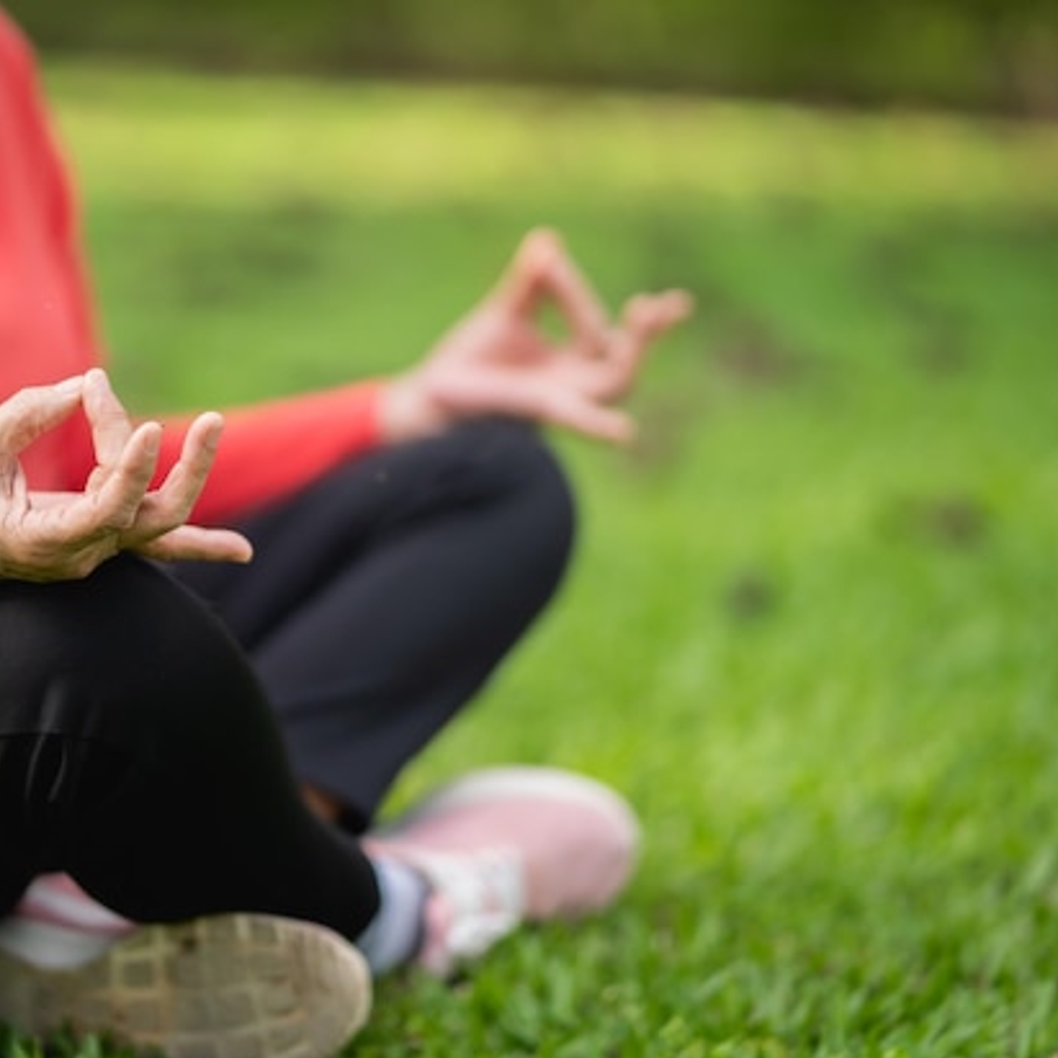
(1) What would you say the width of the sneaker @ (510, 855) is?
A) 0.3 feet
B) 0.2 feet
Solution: A)
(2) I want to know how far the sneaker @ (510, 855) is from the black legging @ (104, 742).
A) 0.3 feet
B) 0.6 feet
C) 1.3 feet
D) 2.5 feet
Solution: C)
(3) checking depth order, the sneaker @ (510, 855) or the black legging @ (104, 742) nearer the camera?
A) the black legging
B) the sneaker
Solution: A)
